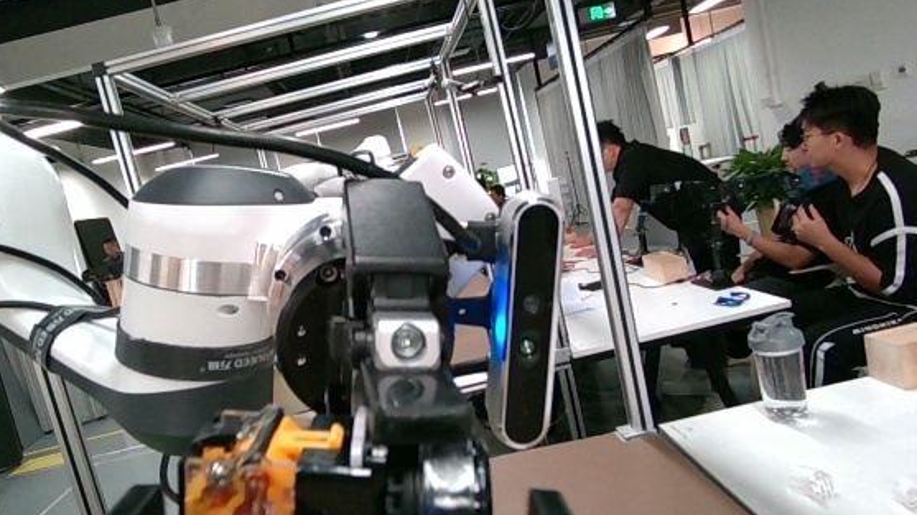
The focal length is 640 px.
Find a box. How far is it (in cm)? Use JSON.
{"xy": [889, 347], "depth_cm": 128.2}
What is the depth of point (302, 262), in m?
0.293
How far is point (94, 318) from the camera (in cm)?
40.8
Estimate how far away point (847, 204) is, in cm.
228.1
